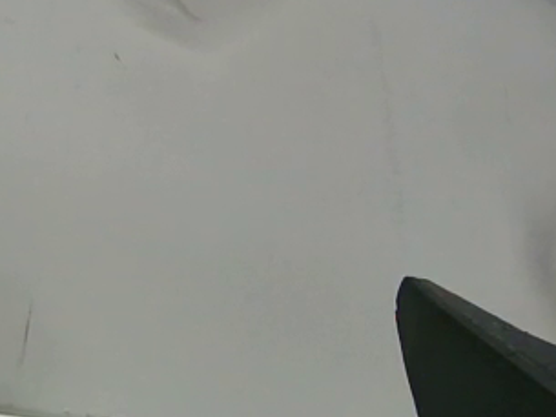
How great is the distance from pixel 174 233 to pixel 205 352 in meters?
0.09

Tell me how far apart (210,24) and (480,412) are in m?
0.54

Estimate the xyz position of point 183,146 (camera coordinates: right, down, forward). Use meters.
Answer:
(-0.073, -0.047, 0.540)

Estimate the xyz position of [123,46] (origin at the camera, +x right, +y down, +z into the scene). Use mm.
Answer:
(-120, -125, 541)

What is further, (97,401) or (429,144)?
(429,144)

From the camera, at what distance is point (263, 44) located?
0.65 m

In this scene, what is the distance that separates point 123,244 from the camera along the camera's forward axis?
1.556 ft

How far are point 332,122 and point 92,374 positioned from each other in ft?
1.11

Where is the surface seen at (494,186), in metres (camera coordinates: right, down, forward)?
(0.231, -0.023, 0.800)

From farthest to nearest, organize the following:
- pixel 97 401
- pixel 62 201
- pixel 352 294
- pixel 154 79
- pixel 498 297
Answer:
pixel 498 297 > pixel 352 294 > pixel 154 79 > pixel 62 201 > pixel 97 401

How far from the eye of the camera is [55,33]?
50.6cm

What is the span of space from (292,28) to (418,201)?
0.20 metres

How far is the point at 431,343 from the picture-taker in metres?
0.14

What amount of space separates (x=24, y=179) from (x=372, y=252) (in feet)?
1.02

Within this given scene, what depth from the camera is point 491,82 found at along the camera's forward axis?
0.89 m

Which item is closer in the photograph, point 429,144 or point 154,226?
point 154,226

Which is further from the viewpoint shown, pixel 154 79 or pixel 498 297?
pixel 498 297

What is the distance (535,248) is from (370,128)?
0.796 ft

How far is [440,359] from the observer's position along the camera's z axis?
131mm

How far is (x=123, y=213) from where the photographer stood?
484 mm

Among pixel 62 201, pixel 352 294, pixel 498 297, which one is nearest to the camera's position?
pixel 62 201

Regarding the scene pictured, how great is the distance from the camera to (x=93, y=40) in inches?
20.69

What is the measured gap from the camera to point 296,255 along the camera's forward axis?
57.0 cm
